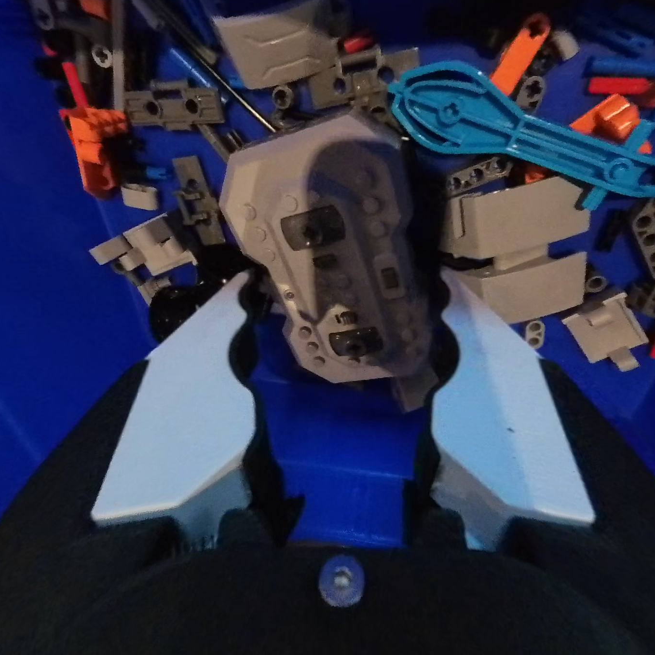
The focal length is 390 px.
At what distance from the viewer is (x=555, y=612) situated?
4.7cm

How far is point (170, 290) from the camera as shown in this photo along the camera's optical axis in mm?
182

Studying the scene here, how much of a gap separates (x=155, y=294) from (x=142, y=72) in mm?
89

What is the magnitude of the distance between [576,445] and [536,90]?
111mm

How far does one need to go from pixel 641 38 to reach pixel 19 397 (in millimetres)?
247

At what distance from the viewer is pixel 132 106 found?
146 mm

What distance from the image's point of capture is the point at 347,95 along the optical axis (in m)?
0.129

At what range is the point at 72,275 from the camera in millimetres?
174

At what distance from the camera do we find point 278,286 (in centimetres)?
14.1

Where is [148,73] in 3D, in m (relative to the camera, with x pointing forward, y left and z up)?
(0.143, 0.066, 0.095)

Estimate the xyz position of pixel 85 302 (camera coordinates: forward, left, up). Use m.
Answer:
(0.182, 0.110, 0.013)

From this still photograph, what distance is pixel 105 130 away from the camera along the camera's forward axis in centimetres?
14.4

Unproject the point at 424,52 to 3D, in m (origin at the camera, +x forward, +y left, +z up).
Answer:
(0.122, -0.032, 0.091)

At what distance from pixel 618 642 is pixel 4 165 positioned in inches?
7.88

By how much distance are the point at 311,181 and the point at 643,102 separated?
0.110 metres

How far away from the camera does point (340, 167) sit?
0.112 metres

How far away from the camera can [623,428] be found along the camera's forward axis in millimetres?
190
